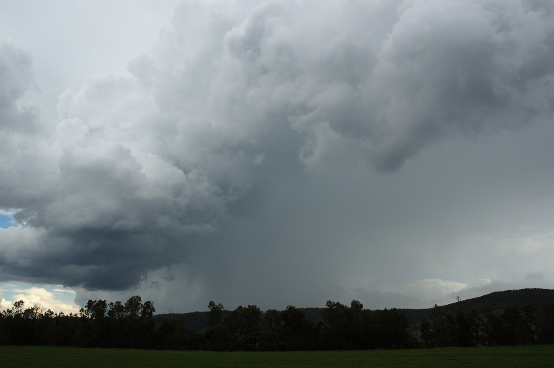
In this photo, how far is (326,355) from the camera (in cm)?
7662

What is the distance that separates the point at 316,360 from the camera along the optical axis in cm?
5694

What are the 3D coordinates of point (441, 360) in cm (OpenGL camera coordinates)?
(2464, -2650, -5006)

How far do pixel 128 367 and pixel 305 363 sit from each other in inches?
992

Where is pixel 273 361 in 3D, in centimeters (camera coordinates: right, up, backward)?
(-57, -2946, -5550)

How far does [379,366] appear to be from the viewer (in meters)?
41.7

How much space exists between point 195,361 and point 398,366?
100 ft

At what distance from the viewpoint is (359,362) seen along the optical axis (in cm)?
5066

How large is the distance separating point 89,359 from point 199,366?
79.3 ft

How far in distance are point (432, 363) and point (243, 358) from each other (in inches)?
1416

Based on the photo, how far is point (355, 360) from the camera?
5494cm

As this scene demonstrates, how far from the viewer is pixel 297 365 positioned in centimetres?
4434

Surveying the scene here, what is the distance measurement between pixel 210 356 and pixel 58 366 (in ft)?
130

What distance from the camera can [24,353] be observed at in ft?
207

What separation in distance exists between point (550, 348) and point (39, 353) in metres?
112

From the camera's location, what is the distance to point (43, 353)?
70.4 m

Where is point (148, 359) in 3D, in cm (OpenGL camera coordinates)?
(-2111, -2892, -5491)

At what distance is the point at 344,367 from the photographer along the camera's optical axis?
136 feet
